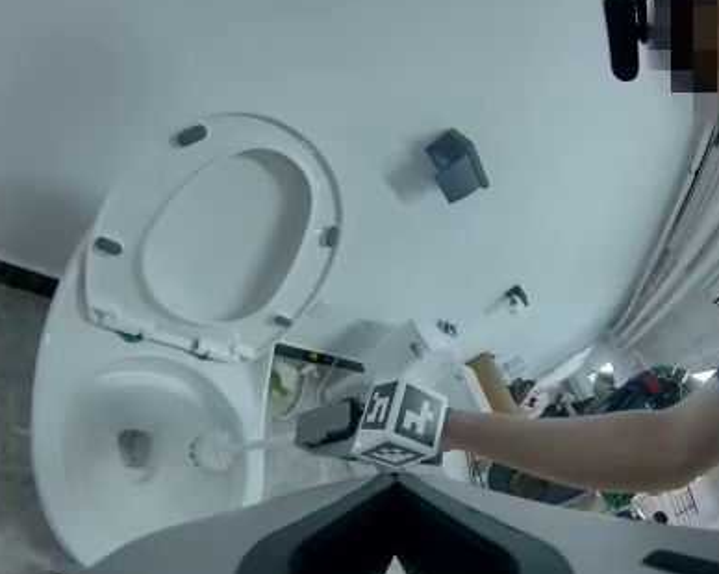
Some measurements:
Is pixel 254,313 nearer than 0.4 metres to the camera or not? No
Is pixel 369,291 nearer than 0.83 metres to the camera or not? No
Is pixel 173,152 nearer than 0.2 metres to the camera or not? No
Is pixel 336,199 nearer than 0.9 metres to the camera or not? Yes
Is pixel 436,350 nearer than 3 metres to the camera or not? Yes
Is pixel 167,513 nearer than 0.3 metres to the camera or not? No
